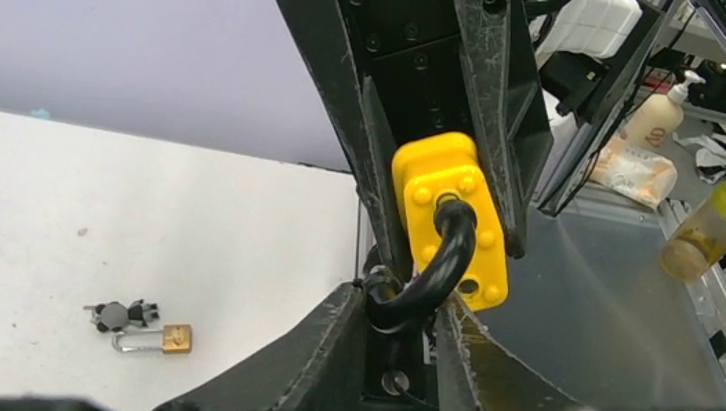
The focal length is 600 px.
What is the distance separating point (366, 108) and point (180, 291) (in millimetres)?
535

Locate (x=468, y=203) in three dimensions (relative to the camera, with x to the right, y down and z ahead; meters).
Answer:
(0.029, -0.001, 0.160)

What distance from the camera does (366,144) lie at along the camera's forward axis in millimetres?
197

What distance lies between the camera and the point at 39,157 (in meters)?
0.776

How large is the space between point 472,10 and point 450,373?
135 millimetres

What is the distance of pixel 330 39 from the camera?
8.03 inches

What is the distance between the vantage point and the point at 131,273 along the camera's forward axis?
2.244ft

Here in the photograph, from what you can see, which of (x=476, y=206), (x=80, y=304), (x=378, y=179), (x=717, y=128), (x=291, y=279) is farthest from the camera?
(x=717, y=128)

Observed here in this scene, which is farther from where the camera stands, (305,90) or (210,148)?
(210,148)

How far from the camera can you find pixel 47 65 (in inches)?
32.58

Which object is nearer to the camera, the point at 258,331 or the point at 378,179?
the point at 378,179

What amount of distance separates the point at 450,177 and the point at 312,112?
28.45 inches

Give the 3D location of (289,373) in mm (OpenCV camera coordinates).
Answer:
(-11, 25, 89)

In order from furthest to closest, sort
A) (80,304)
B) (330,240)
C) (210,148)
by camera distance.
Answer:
(210,148) > (330,240) > (80,304)

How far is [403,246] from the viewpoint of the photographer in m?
0.185

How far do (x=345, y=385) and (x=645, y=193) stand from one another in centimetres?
99.3

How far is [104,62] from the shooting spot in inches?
32.38

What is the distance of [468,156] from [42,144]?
75.5cm

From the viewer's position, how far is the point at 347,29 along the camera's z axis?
20.6 centimetres

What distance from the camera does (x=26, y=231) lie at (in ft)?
2.281

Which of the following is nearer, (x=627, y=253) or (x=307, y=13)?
(x=307, y=13)

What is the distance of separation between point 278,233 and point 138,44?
30.4 cm

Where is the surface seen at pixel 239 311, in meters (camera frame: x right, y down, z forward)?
(-0.136, 0.118, 0.677)
